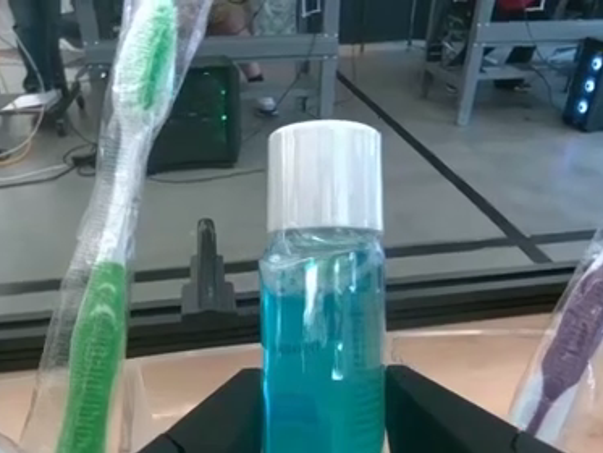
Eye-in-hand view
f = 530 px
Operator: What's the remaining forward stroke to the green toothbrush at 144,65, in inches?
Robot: 1.4
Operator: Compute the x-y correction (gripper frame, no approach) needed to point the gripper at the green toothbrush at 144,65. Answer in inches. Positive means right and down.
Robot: (-1.6, -2.5)
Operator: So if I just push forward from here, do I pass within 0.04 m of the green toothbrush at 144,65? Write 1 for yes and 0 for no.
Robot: 0
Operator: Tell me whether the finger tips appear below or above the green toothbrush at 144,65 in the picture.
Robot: below
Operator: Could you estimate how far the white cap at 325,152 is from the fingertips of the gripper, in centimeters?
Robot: 4.7
